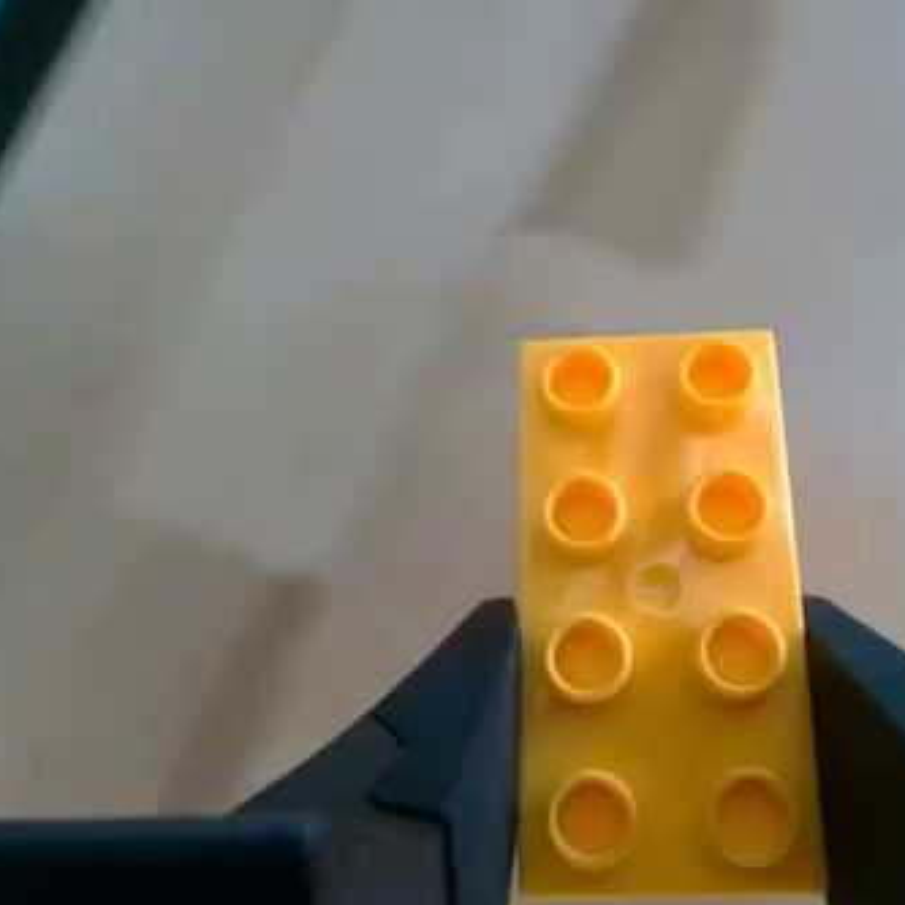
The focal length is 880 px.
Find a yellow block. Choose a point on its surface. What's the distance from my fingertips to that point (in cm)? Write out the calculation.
Where the fingertips would meet: at (650, 640), depth ≈ 10.9 cm
Yellow block: at (667, 762), depth ≈ 8.8 cm
Forward = object depth − fingertip depth = 8.8 − 10.9 = -2.1 cm
Right of the fingertips ≈ 0.0 cm
Down from the fingertips ≈ 0.9 cm
Total distance = √(forward² + right² + down²) = √((-2.1)² + 0.0² + 0.9²) = 2.3 cm
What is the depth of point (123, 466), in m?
0.15
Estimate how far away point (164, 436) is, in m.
0.15
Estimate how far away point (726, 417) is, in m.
0.10
